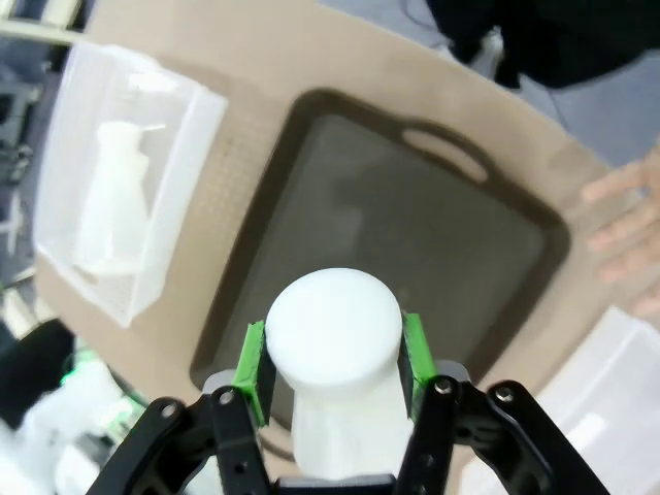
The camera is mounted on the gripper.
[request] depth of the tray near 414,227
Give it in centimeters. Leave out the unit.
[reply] 34
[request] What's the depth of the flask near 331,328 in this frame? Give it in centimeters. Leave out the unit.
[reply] 13
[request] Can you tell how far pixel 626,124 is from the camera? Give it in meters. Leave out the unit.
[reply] 0.88
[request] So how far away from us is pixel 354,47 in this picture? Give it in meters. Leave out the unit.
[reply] 0.32
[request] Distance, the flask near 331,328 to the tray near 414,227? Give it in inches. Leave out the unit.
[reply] 9
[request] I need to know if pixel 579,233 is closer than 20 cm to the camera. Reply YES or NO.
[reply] NO
